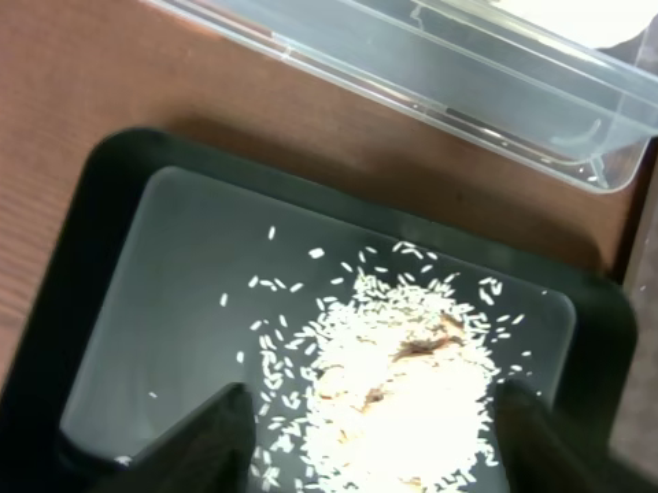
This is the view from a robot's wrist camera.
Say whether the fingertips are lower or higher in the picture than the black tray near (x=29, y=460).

higher

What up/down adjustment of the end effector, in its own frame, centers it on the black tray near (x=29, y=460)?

11.7 centimeters down

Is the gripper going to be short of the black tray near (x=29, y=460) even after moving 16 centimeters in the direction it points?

no

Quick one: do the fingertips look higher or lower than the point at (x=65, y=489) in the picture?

higher

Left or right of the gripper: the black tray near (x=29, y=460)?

left

